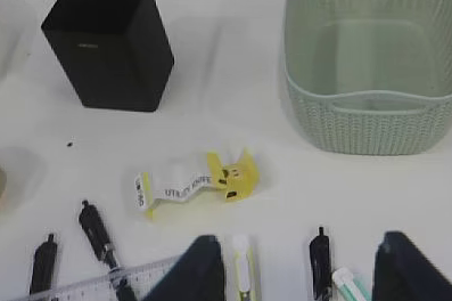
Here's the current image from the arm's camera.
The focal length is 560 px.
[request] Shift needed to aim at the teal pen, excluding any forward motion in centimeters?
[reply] Move the gripper 4.2 centimetres to the right and 19.5 centimetres down.
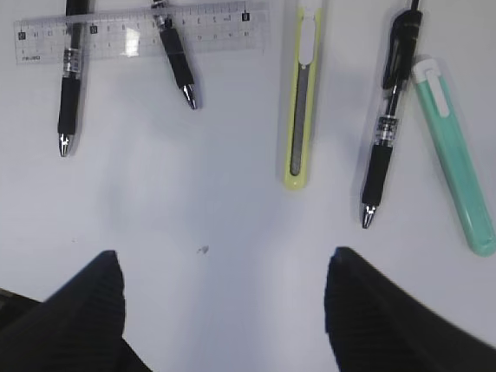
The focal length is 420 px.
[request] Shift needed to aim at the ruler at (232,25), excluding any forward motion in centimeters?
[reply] Move the gripper 1.1 centimetres to the right and 4.6 centimetres up.
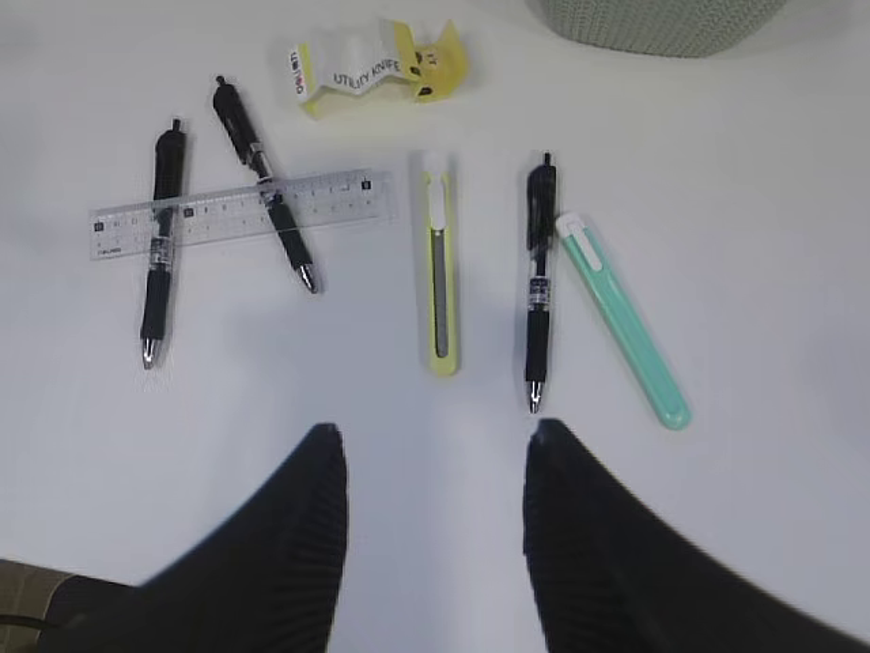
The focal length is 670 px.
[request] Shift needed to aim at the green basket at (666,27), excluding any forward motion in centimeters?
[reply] Move the gripper 13.3 centimetres to the right and 5.7 centimetres up.
